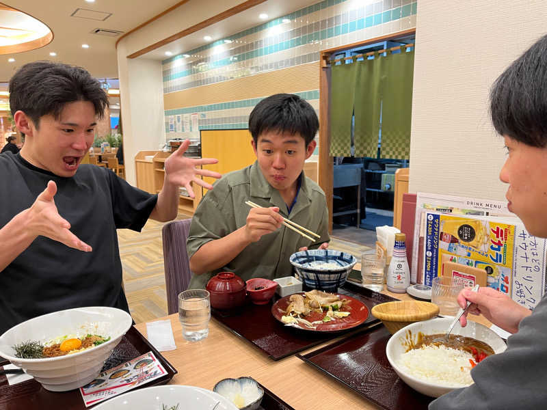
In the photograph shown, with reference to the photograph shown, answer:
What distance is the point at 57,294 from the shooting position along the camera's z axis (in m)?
1.36

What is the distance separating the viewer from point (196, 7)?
590 centimetres

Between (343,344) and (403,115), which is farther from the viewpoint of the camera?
(403,115)

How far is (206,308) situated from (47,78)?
0.94 meters

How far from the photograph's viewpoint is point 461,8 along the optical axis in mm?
1562

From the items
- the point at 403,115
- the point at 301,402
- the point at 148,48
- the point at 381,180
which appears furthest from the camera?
the point at 148,48

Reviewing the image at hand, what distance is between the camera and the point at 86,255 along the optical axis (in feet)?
4.73

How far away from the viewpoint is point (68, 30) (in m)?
7.30

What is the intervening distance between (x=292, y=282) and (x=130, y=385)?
26.1 inches

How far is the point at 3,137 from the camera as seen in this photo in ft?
75.0

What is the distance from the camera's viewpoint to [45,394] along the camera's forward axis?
824 mm

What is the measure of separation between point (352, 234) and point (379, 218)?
3.39 feet

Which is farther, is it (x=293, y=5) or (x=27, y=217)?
(x=293, y=5)

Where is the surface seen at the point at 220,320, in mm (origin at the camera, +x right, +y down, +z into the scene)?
(-160, 350, 1170)

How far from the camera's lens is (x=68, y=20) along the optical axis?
6734 mm

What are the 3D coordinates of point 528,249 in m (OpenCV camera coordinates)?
(0.83, 0.15, 1.26)

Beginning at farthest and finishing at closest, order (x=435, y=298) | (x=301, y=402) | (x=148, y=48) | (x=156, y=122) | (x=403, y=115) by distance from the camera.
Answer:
(x=156, y=122) > (x=148, y=48) > (x=403, y=115) > (x=435, y=298) > (x=301, y=402)

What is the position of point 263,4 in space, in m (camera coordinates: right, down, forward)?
(-0.12, -2.51, 4.85)

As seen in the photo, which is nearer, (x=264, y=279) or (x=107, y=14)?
(x=264, y=279)

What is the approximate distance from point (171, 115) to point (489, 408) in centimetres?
858

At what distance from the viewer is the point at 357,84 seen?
15.4ft

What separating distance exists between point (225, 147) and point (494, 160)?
494 cm

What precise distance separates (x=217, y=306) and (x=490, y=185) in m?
1.16
